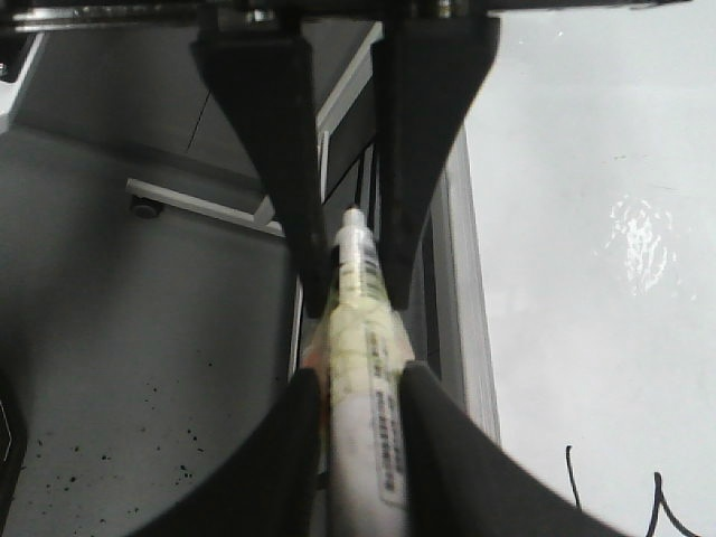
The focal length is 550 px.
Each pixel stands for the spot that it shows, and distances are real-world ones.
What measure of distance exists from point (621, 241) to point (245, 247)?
39.70 inches

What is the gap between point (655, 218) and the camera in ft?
1.147

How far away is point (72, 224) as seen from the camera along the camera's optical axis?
1108mm

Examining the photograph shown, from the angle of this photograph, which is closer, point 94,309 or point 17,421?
point 17,421

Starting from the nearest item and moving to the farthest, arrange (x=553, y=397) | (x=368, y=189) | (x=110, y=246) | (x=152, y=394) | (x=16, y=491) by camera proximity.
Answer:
(x=553, y=397), (x=368, y=189), (x=16, y=491), (x=152, y=394), (x=110, y=246)

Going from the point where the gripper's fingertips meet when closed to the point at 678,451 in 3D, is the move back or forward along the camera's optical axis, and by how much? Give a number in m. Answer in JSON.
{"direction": "forward", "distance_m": 0.168}

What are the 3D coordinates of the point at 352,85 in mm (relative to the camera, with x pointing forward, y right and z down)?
(852, -15, -266)

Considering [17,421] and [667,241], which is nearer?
[667,241]

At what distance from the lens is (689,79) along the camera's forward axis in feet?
1.258

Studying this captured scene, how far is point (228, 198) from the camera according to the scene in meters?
1.243

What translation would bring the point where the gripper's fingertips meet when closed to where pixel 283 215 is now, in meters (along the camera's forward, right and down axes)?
(0.006, -0.019, -0.041)

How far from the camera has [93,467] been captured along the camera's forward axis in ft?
3.061

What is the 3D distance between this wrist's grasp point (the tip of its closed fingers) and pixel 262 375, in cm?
107.2

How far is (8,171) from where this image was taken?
109.5 cm

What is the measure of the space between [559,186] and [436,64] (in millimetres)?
313

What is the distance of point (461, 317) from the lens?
0.380 meters

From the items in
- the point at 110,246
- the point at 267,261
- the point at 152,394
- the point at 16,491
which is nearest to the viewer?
the point at 16,491

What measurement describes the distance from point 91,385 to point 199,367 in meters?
0.193

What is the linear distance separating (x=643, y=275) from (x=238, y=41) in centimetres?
30.9

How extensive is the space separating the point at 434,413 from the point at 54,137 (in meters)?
1.282

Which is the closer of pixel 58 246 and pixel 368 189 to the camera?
pixel 368 189

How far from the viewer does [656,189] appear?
0.358m

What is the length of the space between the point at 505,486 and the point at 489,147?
15.75 inches

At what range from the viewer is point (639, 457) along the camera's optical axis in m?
0.293

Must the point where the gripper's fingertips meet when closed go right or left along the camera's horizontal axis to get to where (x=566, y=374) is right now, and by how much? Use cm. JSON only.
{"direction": "right", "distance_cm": 12.2}

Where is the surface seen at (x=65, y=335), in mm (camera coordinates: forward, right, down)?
(1007, -542, 143)

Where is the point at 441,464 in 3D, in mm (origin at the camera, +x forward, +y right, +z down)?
(78, 11, 29)
